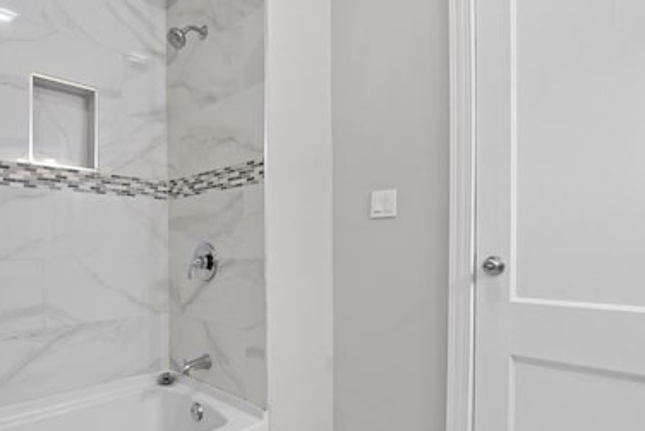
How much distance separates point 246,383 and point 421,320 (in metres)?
0.68

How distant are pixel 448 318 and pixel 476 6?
0.99m

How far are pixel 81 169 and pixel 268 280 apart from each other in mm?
909

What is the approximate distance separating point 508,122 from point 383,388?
100cm

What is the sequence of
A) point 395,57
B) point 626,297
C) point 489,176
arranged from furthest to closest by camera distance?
1. point 395,57
2. point 489,176
3. point 626,297

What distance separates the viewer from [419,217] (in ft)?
5.07

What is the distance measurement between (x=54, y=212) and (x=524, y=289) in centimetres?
168

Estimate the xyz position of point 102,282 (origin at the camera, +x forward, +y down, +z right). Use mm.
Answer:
(1653, 288, -949)

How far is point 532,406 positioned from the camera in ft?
4.19

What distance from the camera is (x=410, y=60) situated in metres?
1.62

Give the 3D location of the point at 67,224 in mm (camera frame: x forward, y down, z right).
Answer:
(1568, 36, -1038)

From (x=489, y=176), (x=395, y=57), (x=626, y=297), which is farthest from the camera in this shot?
(x=395, y=57)

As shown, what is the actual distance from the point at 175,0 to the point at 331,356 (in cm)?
176

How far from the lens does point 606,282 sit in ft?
3.97

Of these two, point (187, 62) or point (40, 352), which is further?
point (187, 62)

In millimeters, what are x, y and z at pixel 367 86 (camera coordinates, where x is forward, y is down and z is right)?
(1722, -485, 155)

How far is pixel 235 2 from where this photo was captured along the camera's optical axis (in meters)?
1.71

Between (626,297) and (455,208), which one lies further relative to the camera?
(455,208)

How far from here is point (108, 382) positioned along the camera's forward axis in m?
1.63

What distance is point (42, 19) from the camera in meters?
1.58

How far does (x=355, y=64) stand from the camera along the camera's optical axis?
1.77m

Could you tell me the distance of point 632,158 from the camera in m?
1.21
